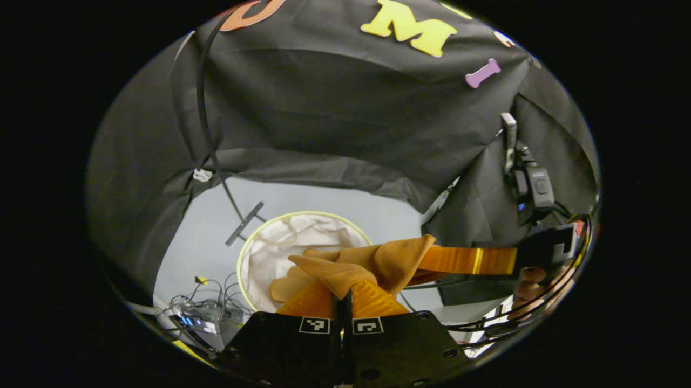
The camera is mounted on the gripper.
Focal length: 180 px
The depth at point (x=260, y=205) is 0.878 m.
By my estimate, point (x=460, y=99) is 0.484 m from the camera.
From the viewpoint of this photo, point (x=249, y=191) is 0.921 m away.
Of the pair point (x=337, y=290) and point (x=331, y=193), the one farther out is point (x=331, y=193).
Looking through the camera, point (x=269, y=117) is about 0.597 m away.
